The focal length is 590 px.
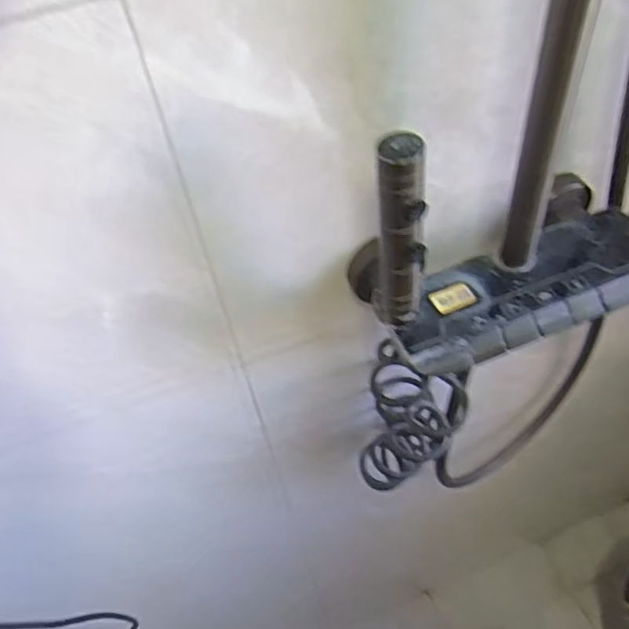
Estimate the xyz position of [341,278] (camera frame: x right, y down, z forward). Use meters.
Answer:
(0.021, -0.029, 0.470)

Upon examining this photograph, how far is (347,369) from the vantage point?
569mm

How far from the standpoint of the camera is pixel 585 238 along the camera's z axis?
1.464 ft

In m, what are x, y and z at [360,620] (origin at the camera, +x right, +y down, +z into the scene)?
(0.105, 0.700, 1.357)

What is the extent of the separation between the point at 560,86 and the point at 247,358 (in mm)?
305

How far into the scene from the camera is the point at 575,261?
434mm

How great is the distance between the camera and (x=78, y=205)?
0.343 metres

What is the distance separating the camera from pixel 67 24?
27.3 centimetres

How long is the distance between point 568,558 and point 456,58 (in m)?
1.338

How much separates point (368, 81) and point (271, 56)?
0.061 metres

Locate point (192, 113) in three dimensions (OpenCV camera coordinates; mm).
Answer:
(-67, -110, 325)

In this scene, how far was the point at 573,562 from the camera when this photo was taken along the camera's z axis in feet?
4.487

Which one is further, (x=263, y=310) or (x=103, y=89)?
(x=263, y=310)

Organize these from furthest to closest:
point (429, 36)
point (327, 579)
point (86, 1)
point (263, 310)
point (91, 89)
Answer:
1. point (327, 579)
2. point (263, 310)
3. point (429, 36)
4. point (91, 89)
5. point (86, 1)

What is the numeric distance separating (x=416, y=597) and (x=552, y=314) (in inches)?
47.09

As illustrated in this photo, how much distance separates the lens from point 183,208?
367 millimetres

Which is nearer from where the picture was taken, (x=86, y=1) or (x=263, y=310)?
(x=86, y=1)

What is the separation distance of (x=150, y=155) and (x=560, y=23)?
22.7 centimetres

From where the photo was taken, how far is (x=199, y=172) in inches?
13.92

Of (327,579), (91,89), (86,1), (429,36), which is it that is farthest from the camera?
(327,579)

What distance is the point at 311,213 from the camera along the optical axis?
40.8 centimetres

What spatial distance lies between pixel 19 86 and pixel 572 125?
14.65 inches

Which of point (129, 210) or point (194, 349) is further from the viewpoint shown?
point (194, 349)
